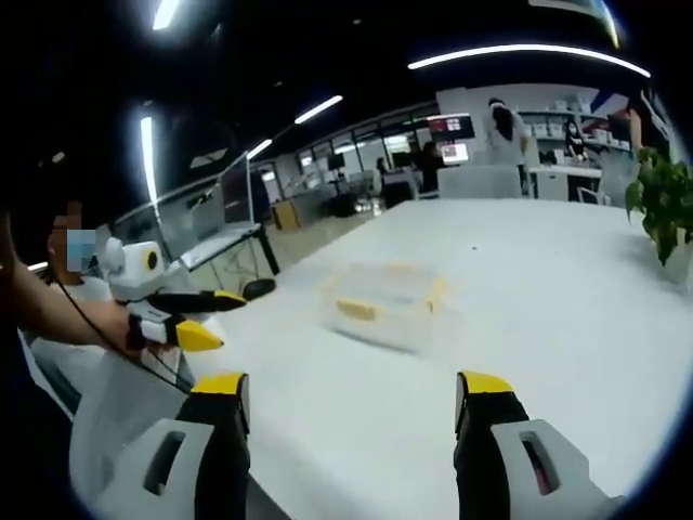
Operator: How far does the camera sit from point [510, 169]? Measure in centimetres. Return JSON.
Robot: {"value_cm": 81.5}
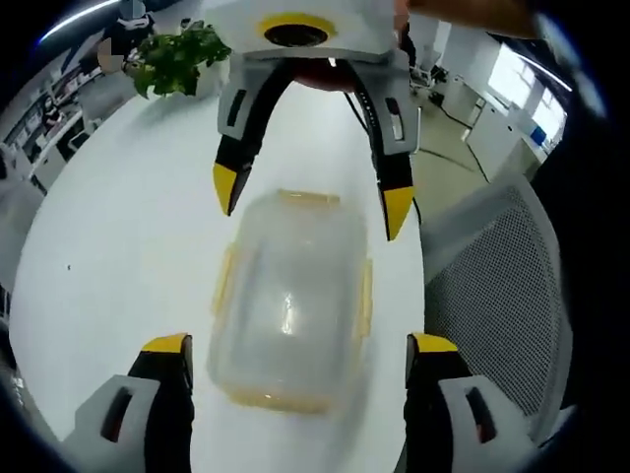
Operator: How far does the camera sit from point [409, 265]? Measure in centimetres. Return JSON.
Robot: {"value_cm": 24.3}
